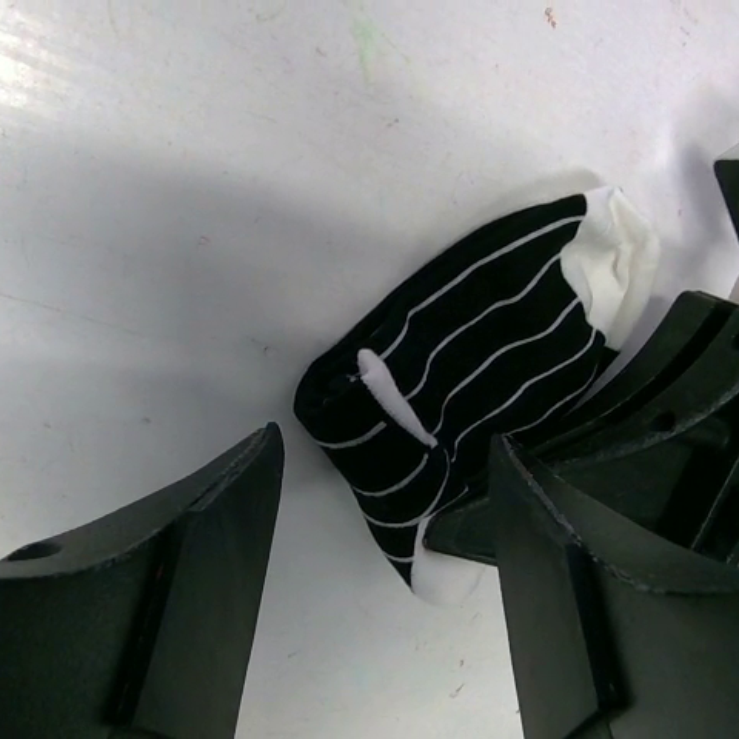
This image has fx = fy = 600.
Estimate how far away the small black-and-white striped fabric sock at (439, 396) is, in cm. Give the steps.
True span ≈ 12.0 cm
Endpoints: (364, 518), (562, 198)
Apparent span = √((562 - 364)² + (518 - 198)²) = 376 px
Distance = focal length × true span / apparent span = 600 × 12.0 / 376 = 19.1 cm
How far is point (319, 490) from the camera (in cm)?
18.9
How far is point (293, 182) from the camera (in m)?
0.16
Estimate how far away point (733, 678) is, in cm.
4.4
